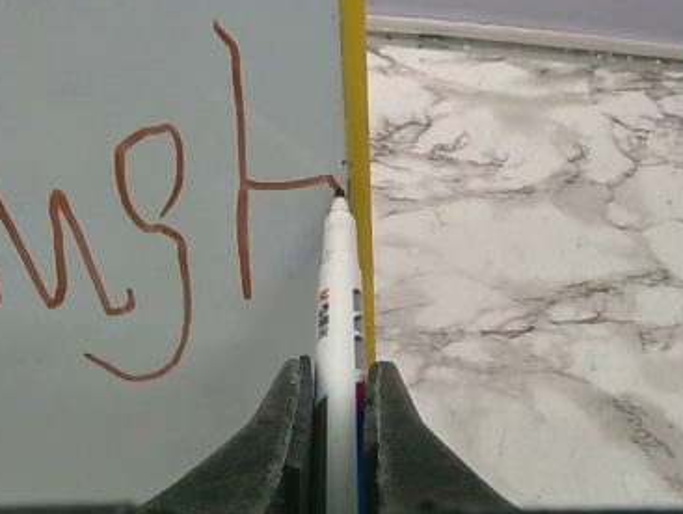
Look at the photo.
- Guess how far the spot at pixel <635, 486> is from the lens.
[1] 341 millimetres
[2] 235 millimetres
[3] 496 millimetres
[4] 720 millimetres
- 1
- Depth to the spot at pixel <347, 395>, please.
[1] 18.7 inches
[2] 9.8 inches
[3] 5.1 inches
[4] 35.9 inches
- 3
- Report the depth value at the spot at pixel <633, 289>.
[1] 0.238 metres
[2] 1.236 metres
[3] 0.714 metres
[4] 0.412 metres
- 4
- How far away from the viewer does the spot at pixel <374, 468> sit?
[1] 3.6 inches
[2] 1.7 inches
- 1
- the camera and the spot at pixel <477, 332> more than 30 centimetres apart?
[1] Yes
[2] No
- 1
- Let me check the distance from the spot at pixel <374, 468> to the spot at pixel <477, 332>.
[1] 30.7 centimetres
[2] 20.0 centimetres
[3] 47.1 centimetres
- 1
